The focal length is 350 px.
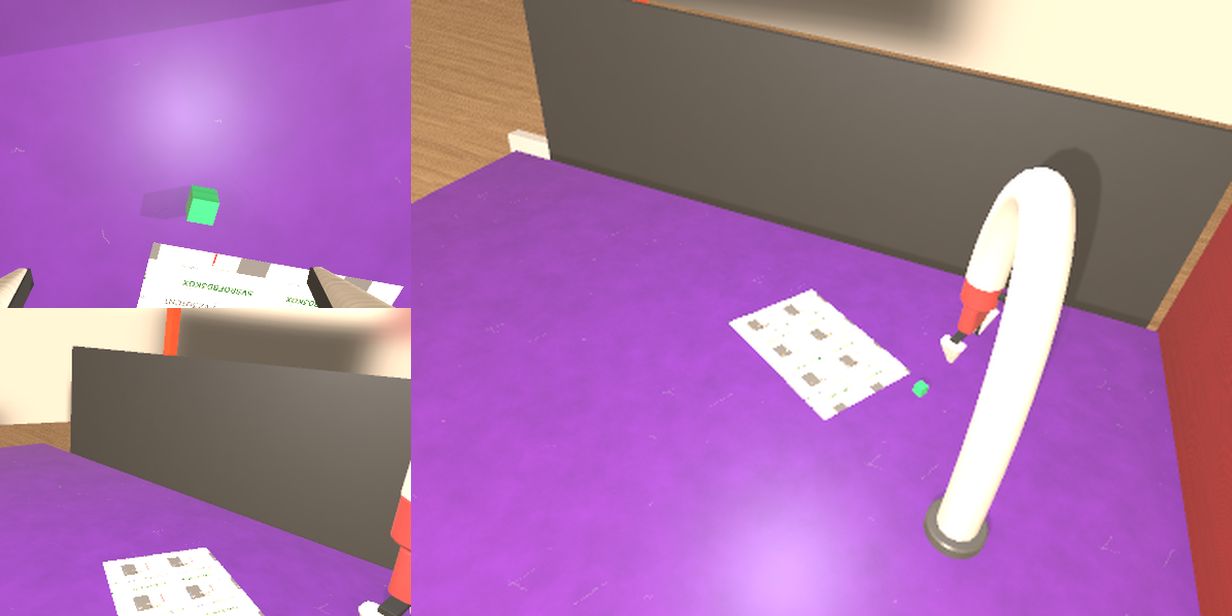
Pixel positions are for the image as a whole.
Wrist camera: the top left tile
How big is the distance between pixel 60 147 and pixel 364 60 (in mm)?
199

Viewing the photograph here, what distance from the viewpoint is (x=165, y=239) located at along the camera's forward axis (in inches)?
10.20

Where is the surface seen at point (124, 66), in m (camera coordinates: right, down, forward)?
(-0.049, -0.052, 0.206)

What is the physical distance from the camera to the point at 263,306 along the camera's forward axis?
294 mm

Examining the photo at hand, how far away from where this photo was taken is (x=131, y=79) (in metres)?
0.209

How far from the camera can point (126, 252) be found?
26.1 centimetres

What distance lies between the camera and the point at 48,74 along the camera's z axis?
0.668 feet

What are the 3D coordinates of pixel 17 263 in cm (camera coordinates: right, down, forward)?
(-14.4, 8.3, 25.6)

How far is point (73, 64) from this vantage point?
0.665 feet

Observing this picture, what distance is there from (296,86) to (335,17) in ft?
0.145

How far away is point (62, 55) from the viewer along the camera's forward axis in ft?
0.657

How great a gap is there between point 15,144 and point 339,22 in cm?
21.3

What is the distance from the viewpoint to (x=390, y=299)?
0.302m

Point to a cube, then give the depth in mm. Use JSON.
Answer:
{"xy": [202, 205], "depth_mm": 229}
